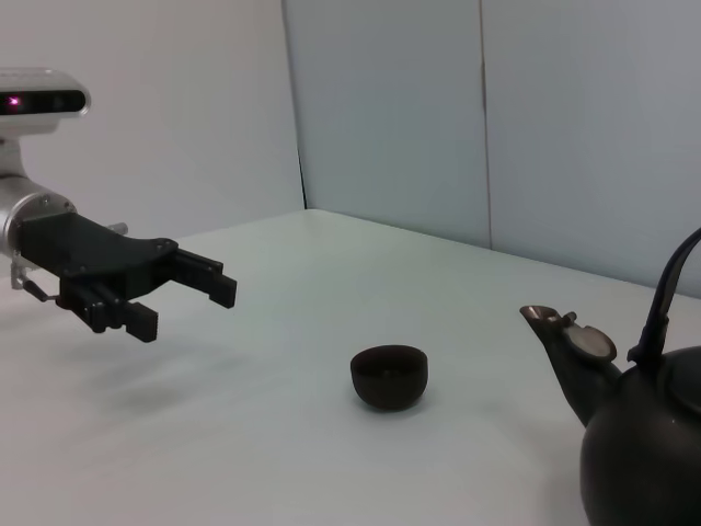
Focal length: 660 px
Give me the range from the camera to the teacup near x=389, y=376.
=> 0.446 m
Tell me how far into the scene the spot at x=64, y=68 sits, measured from the camera.
=> 0.808 m
Order the spot at x=133, y=42 and the spot at x=643, y=318 by distance to the camera: which is closest?
=> the spot at x=643, y=318
how far away is the spot at x=653, y=278 from the camera in this shot
=> 0.613 m
The spot at x=452, y=127 closer than 0.31 m to the lens?
=> no
Depth to the spot at x=494, y=181, please.
=> 0.739 m
